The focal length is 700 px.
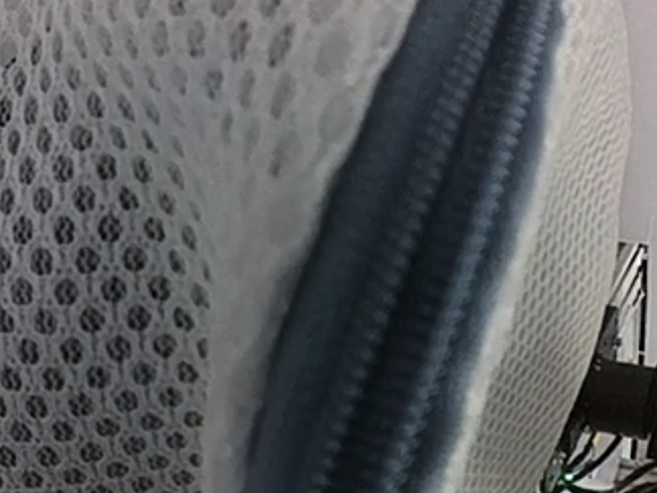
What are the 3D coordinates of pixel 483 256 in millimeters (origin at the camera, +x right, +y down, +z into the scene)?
(14, 1, 63)

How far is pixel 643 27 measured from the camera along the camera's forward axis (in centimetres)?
57.0

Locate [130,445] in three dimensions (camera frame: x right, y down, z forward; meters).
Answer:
(-0.028, 0.028, 0.094)

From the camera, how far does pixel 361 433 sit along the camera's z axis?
61mm

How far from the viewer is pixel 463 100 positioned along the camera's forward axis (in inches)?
2.49

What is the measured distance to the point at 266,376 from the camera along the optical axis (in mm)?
64

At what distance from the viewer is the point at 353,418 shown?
0.201 feet

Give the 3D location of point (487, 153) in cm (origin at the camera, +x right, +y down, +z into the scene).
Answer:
(1.5, -0.9, 6.3)

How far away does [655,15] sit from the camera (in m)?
0.559

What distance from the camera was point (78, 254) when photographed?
9.0 cm

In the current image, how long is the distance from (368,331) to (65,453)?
58 millimetres

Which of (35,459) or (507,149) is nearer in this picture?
(507,149)

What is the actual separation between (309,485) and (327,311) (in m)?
0.016

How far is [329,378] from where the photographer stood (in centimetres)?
6.2

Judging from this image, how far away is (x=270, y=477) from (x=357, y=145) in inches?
1.26

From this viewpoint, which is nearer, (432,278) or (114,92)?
(432,278)

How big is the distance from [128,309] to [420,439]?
4.6cm

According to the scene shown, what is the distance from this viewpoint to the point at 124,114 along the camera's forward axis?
0.276ft
